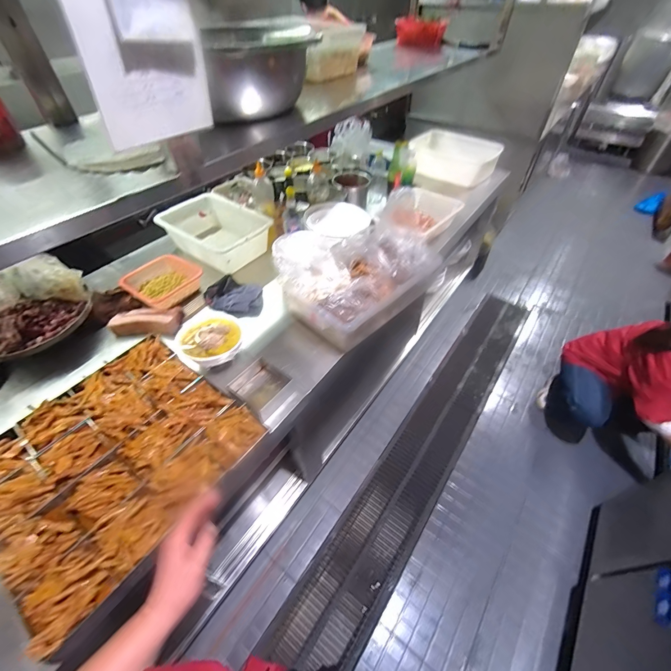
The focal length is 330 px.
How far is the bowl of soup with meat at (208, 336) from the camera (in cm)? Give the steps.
Edge pixels: (185, 356), (240, 326)
Physical size ≈ 17.3 cm
Size in pixels = √((240 - 185)² + (356 - 326)²) = 63 px
Depth = focal length × physical size / size in pixels = 330 × 17.3 / 63 = 90.6 cm
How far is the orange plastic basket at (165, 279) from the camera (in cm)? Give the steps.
Edge pixels: (136, 299), (199, 265)
Physical size ≈ 24.5 cm
Size in pixels = √((199 - 136)² + (299 - 265)²) = 72 px
Depth = focal length × physical size / size in pixels = 330 × 24.5 / 72 = 112.3 cm
